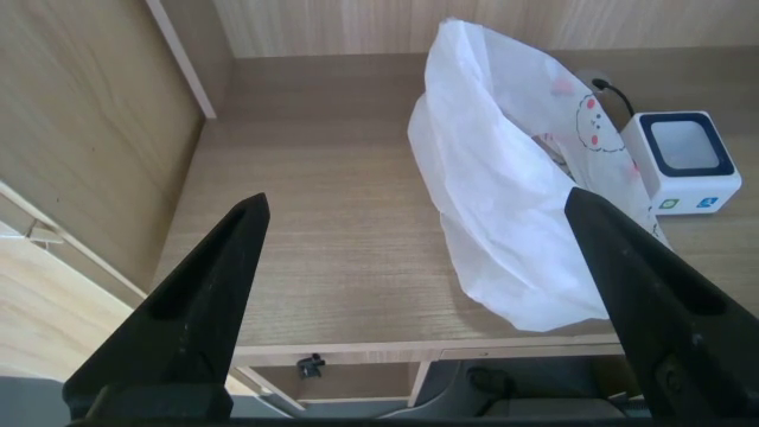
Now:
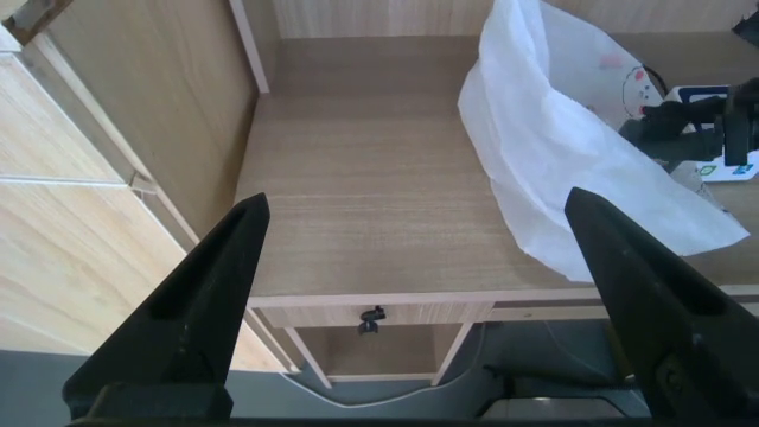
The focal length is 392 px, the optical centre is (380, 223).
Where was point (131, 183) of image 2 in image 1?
[28, 234]
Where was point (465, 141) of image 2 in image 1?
[417, 170]
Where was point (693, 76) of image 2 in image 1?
[661, 98]
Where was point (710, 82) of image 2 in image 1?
[680, 103]
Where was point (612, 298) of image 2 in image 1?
on the gripper
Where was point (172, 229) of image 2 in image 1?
[93, 275]
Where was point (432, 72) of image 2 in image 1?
[389, 94]
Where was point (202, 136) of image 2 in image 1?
[129, 173]
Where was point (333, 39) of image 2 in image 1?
[289, 59]
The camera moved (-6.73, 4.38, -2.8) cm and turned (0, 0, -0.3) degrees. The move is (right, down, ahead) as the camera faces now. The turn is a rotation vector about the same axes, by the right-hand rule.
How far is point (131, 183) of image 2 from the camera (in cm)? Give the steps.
Same point in image 1: (28, 234)
Lens distortion: small
Corrected for the turn = (28, 234) rotated by (0, 0, 0.3) degrees = (28, 232)
Parallax in x = 28 - 131 = -103 px
Pixels from centre = 28 - 380 = -352 px
Depth = (focal length * move right - pixels from centre * move ahead) / parallax = (392 * (-6.73) - (-352) * (-2.8)) / (-103) = (-2638.16 - 985.6) / (-103) = -3623.76 / (-103) = 35.2 cm
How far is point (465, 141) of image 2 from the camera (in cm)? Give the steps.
Same point in image 1: (417, 170)
Lens distortion: small
Corrected for the turn = (417, 170) rotated by (0, 0, 0.3) degrees = (417, 170)
Parallax in x = 417 - 465 = -48 px
Pixels from centre = 417 - 380 = 37 px
Depth = (focal length * move right - pixels from centre * move ahead) / parallax = (392 * (-6.73) - 37 * (-2.8)) / (-48) = (-2638.16 - (-103.6)) / (-48) = -2534.56 / (-48) = 52.8 cm
